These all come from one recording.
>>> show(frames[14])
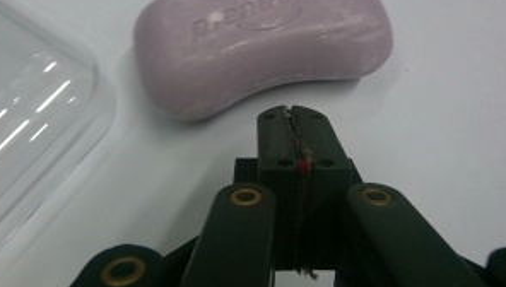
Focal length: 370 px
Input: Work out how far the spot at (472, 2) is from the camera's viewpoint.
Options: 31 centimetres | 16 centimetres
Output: 16 centimetres
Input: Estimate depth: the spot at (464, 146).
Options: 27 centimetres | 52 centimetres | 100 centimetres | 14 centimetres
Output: 14 centimetres
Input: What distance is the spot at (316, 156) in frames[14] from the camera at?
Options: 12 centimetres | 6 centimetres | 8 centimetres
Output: 8 centimetres
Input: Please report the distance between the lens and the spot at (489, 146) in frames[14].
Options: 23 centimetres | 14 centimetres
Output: 14 centimetres
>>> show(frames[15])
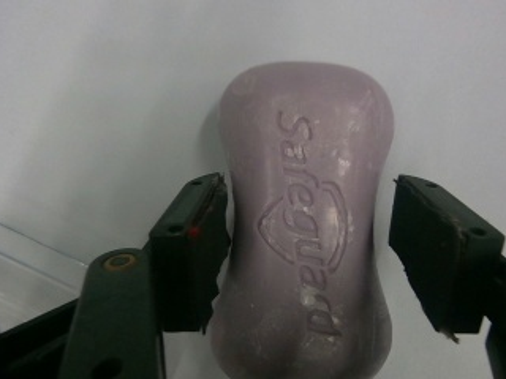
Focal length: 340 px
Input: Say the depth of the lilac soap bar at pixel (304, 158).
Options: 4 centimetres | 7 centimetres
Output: 7 centimetres
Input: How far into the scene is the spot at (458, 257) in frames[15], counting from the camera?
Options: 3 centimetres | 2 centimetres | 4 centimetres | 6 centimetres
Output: 6 centimetres
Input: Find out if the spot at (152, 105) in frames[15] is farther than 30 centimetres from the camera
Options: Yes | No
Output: No
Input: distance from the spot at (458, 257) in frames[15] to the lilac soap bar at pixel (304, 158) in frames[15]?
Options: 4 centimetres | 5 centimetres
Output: 4 centimetres
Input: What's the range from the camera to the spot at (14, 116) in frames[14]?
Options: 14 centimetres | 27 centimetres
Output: 14 centimetres
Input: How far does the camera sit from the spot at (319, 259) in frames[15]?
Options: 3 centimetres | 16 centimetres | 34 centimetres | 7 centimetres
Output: 7 centimetres
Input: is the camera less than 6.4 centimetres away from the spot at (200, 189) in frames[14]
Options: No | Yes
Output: No
